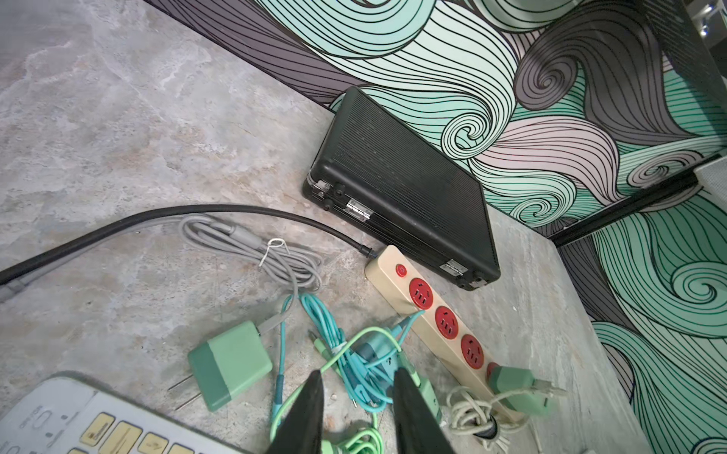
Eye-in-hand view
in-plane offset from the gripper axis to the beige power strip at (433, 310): Right 9.0 centimeters; down 13.1 centimeters.
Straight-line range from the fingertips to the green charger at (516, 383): 25.8 centimeters.
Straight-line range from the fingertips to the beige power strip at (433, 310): 23.4 centimeters.
